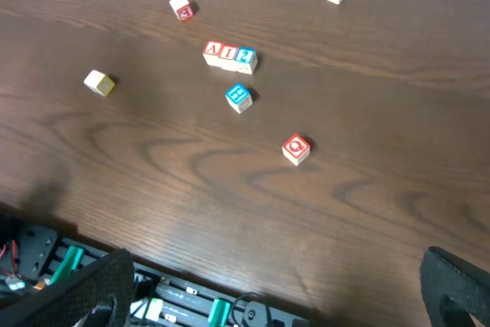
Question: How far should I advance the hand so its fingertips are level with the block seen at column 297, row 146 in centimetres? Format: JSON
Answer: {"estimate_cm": 33.3}

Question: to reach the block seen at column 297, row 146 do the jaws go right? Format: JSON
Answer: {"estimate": true}

